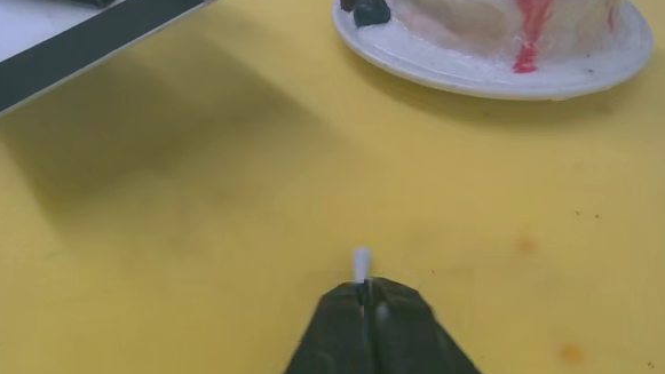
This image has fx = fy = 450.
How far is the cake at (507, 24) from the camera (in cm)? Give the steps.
Physical span: about 7.4 cm
Opposite edges: (404, 24), (620, 24)
Span in the image = 620 - 404 = 216 px
Depth = focal length * physical span / span in the image = 450 * 7.4 / 216 = 15.4 cm
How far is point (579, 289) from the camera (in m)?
0.11
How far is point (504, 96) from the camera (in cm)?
14.6
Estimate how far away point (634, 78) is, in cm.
17.6
